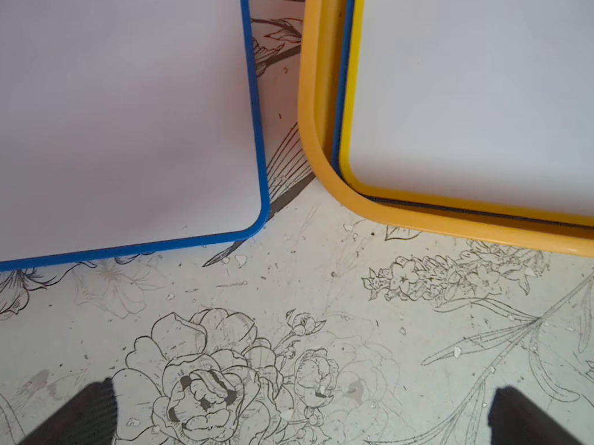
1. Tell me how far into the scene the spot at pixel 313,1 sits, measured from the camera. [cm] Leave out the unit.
18.3
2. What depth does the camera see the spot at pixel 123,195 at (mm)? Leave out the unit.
244
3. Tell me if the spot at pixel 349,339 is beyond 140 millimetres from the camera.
Yes.
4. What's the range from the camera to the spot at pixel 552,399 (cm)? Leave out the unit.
24.9
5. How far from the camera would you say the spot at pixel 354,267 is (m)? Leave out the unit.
0.249
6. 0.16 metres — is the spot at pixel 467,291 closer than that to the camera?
No.
